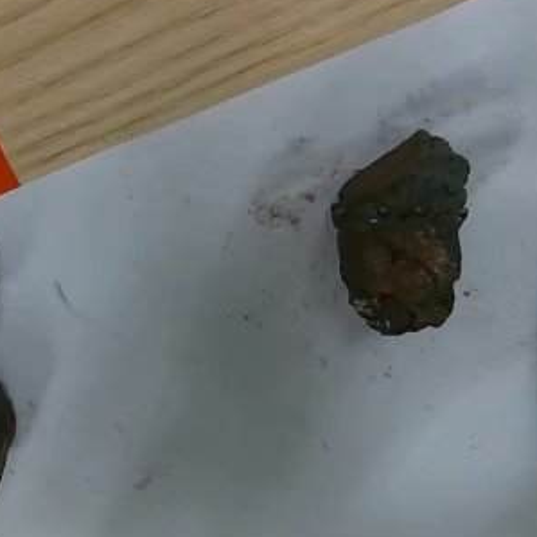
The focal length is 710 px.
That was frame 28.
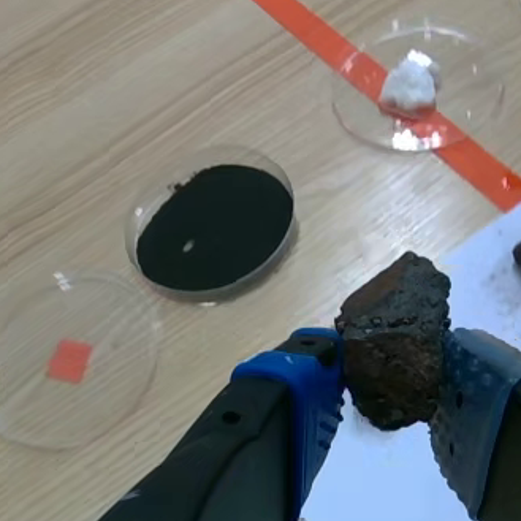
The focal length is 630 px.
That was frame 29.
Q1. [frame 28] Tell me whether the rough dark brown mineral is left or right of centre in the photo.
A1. right

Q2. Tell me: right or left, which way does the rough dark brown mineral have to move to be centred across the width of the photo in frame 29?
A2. left

